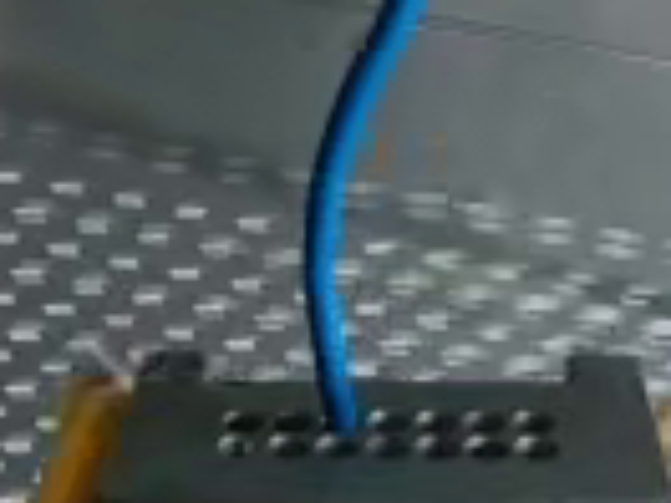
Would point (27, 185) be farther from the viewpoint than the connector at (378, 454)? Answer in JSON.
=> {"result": true}
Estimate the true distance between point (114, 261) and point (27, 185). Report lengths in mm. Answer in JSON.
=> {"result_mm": 36}
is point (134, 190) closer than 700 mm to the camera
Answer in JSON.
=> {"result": true}
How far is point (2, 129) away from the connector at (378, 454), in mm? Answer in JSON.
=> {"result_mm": 377}
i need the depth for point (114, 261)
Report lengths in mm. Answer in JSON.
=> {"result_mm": 486}
